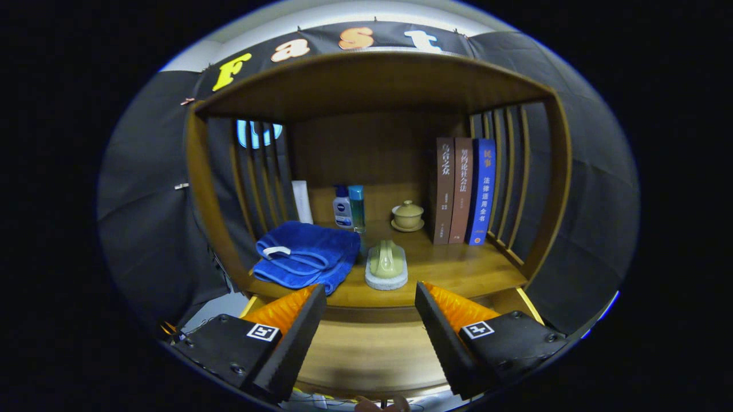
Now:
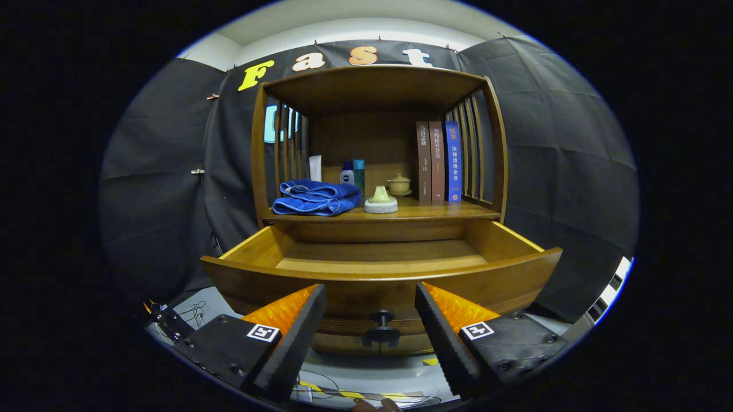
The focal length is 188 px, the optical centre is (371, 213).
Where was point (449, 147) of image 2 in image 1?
[481, 177]
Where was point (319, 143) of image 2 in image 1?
[304, 158]
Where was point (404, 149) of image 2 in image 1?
[414, 164]
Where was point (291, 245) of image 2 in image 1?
hidden
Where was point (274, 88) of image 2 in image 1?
[214, 110]
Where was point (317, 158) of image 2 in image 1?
[302, 183]
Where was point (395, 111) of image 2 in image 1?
[402, 111]
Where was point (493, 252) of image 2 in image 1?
hidden
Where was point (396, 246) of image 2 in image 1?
hidden
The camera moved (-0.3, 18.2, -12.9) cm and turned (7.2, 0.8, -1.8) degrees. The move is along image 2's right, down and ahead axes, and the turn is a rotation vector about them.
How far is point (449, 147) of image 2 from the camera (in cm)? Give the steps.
Same point in image 1: (481, 177)
Lens distortion: too large to triangulate
Depth by eye ≈ 46.7 cm
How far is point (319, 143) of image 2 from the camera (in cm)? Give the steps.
Same point in image 1: (304, 158)
Lens distortion: too large to triangulate
Depth by eye ≈ 65.7 cm
